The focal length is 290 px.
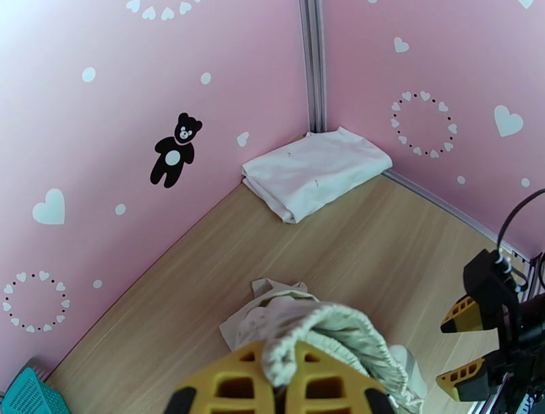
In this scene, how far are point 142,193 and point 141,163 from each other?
0.06 m

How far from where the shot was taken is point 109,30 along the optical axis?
0.28 m

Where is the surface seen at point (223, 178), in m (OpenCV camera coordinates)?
(-0.118, -0.076, 0.638)

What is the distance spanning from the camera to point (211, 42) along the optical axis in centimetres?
43.0

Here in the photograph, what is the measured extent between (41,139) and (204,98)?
1.005 ft

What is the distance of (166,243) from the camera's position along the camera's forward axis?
0.59m

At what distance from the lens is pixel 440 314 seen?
44.0 centimetres

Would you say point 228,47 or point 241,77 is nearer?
point 228,47

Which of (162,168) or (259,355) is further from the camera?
(162,168)

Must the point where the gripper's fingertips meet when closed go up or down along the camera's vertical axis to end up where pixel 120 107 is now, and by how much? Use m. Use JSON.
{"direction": "up", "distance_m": 0.213}

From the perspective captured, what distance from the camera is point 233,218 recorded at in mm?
628

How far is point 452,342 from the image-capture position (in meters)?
0.40

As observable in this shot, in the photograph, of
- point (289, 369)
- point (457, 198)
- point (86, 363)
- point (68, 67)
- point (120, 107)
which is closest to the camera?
point (289, 369)

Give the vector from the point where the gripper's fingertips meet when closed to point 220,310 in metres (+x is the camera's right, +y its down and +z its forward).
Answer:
(-0.107, 0.134, 0.415)

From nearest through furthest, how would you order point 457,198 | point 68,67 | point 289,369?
point 289,369
point 68,67
point 457,198

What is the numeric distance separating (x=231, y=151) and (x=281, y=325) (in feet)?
1.84

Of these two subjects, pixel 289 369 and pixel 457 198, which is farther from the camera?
pixel 457 198

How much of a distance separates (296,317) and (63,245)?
48.8 cm

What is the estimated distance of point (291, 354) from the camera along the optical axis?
7.2cm

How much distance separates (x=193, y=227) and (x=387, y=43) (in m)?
0.58

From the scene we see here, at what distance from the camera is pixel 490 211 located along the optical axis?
0.54 metres

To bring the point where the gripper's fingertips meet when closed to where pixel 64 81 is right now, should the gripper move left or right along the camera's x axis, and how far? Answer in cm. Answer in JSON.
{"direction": "left", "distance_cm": 30.0}

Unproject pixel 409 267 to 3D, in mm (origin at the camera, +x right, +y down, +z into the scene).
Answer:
(259, 106, 507)

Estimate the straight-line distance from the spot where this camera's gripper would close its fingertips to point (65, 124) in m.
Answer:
0.42

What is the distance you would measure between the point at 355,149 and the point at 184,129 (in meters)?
0.41

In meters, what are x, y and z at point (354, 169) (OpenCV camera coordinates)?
(0.173, -0.096, 0.615)

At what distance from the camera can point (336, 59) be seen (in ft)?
1.96
